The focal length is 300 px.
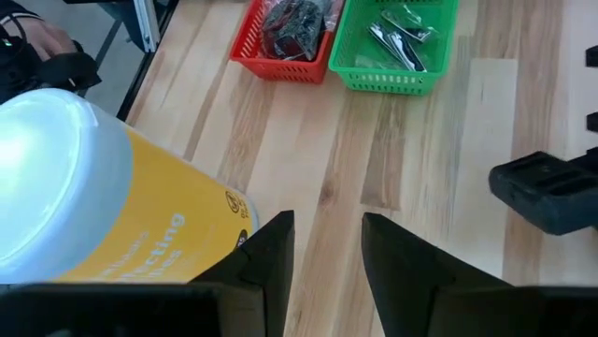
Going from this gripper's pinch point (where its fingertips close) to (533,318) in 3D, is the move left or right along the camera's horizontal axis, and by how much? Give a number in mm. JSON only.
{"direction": "right", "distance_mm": 18}

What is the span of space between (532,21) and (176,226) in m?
0.411

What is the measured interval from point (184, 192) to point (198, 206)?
19mm

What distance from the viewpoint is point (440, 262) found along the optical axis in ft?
0.221

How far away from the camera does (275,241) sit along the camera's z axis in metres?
0.079

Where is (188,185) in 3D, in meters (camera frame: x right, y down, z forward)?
(-0.082, 0.012, 0.225)

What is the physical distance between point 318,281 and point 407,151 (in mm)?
163

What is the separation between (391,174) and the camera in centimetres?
31.6

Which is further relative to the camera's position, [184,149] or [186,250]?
[184,149]

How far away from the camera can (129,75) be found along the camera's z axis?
48.5 centimetres

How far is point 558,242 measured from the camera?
0.256 meters

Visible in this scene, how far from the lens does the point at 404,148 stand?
1.055ft

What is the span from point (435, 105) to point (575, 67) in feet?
0.438

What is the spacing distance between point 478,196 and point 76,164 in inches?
12.34

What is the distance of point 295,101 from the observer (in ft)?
1.247

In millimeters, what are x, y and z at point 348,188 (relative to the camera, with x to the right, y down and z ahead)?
(52, 20, 324)

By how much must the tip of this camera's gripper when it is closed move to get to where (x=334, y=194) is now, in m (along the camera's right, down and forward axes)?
(0.027, 0.008, 0.218)

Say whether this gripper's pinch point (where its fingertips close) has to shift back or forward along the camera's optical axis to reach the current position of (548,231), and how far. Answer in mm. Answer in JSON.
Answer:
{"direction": "forward", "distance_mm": 46}

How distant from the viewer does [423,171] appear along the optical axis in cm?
30.8

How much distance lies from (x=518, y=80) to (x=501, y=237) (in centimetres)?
16.4

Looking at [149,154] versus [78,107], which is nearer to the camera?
[78,107]

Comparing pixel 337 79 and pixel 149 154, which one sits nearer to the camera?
pixel 149 154

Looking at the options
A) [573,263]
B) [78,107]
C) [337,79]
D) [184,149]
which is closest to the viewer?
[78,107]

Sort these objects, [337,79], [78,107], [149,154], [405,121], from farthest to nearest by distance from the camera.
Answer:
[337,79] → [405,121] → [149,154] → [78,107]

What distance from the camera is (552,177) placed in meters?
0.164

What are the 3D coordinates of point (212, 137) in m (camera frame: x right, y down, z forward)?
(-0.113, -0.042, 0.398)

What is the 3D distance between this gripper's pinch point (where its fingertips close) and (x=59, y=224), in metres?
0.128
